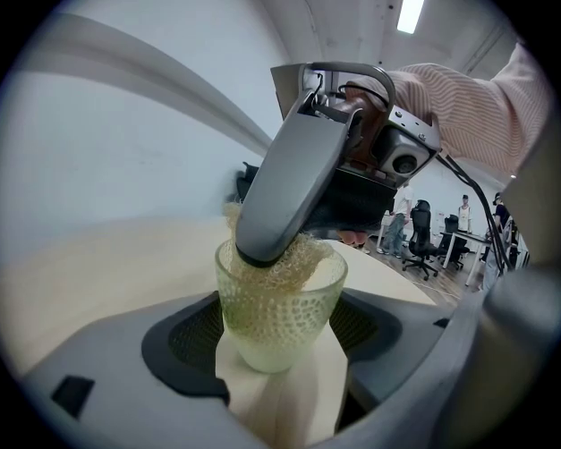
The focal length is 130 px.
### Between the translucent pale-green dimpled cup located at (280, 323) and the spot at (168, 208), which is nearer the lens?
translucent pale-green dimpled cup located at (280, 323)

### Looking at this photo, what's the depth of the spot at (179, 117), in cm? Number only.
48.7

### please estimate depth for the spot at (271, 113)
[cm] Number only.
109.5

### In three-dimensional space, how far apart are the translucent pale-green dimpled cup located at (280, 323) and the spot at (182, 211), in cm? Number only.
83.2

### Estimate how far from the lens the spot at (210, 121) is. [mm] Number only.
678

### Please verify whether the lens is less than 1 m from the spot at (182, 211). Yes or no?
Yes.

